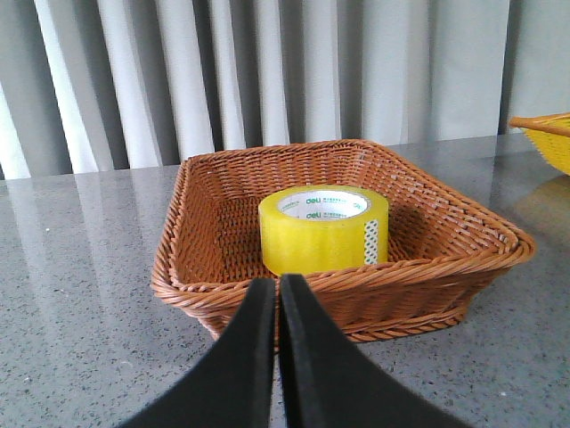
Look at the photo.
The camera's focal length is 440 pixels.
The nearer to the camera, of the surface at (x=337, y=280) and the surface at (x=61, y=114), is the surface at (x=337, y=280).
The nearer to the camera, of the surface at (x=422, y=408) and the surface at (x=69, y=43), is the surface at (x=422, y=408).
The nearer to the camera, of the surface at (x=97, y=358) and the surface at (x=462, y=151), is the surface at (x=97, y=358).
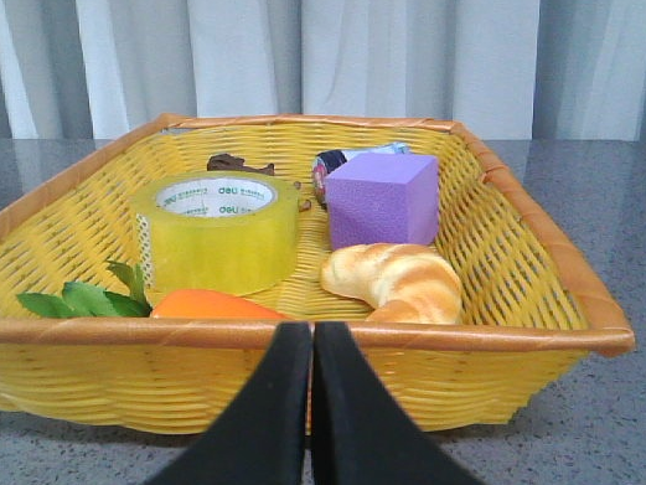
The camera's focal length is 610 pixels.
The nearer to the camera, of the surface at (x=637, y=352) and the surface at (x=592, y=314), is the surface at (x=592, y=314).
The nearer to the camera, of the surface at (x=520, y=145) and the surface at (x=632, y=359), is the surface at (x=632, y=359).
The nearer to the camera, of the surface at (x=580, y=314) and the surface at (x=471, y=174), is the surface at (x=580, y=314).
